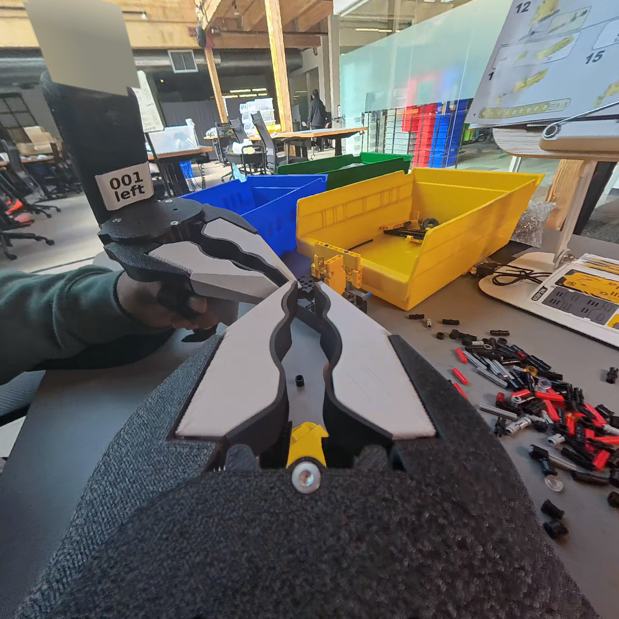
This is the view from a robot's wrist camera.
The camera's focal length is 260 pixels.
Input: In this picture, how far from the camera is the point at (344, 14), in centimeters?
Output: 454 centimeters or so.
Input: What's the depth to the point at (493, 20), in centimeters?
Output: Estimated at 302 centimeters.
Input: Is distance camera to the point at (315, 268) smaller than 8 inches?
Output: nope
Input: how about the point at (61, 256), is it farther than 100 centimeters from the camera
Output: yep
